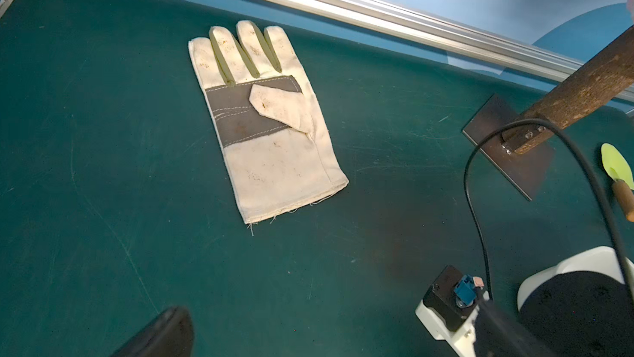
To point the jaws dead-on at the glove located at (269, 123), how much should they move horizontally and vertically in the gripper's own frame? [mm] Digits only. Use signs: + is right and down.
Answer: (-75, 49)
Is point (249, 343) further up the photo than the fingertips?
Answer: no
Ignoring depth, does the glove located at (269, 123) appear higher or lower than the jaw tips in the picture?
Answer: higher
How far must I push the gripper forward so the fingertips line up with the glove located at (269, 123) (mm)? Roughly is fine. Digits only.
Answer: 251
